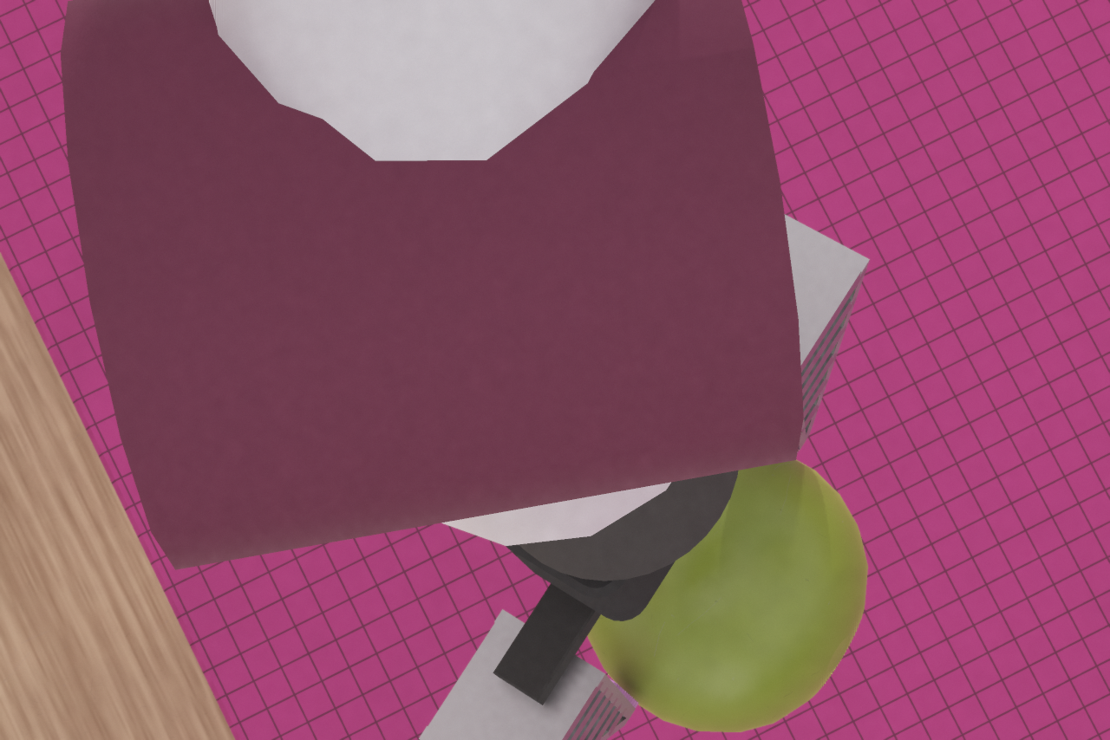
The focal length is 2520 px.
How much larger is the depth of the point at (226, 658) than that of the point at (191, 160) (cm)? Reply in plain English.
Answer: The additional distance from the camera to the point at (226, 658), beyond the point at (191, 160), is 52.0 cm.
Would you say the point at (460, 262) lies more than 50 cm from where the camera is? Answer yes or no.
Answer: no
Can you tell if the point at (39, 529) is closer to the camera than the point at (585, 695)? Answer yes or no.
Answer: no
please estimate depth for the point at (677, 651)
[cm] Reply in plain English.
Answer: The point at (677, 651) appears at a camera distance of 62.2 cm.
